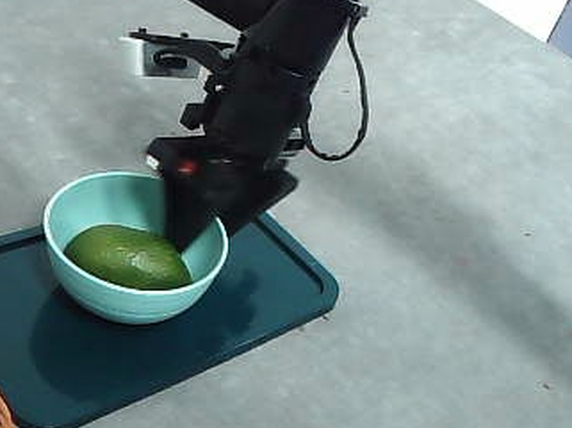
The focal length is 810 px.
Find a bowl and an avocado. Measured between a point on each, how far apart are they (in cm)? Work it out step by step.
Bowl: at (104, 197), depth ≈ 55.0 cm
Avocado: at (127, 257), depth ≈ 51.5 cm
Offset in the image plane ≈ 4.7 cm
Depth offset = 55.0 − 51.5 = 3.5 cm
Distance = √(offset in the image plane² + depth offset²) = √(4.7² + 3.5²) = 5.9 cm
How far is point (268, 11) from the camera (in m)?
0.470
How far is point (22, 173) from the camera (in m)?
0.636
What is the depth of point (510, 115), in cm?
87.7
